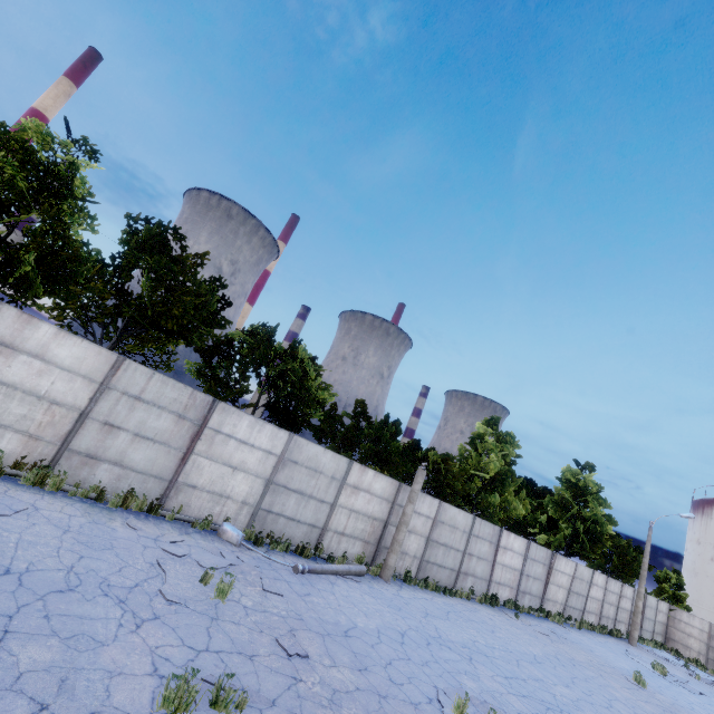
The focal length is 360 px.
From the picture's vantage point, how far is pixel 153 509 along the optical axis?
1048 centimetres

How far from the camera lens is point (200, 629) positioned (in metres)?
6.20

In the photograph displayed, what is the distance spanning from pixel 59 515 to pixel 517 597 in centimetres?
2312

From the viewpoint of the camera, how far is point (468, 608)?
15.8 metres

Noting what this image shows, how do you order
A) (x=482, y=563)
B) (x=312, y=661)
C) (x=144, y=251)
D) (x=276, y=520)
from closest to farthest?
(x=312, y=661) < (x=276, y=520) < (x=144, y=251) < (x=482, y=563)

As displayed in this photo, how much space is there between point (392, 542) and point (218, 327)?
1231cm

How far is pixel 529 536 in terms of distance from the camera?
101ft

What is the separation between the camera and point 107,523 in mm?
8648

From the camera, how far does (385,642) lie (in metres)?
8.89

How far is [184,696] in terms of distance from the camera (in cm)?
448

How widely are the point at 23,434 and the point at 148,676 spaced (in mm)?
7818

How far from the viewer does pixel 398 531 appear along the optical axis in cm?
1491

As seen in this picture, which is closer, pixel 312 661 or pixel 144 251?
pixel 312 661

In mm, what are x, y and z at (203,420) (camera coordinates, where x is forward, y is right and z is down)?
(11750, -5049, 2075)

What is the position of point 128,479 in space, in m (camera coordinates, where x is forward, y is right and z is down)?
(10.59, -6.77, 3.62)

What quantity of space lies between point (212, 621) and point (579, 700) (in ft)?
38.1

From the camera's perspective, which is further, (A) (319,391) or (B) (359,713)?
(A) (319,391)

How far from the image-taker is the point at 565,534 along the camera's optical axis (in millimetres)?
30078

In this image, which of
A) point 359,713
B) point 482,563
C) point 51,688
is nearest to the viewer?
point 51,688

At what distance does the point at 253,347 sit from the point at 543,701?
16.9 meters

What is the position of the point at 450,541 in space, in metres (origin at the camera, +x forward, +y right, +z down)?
(17.97, 4.69, 9.29)

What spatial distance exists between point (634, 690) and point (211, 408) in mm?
20101

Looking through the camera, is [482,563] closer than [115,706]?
No
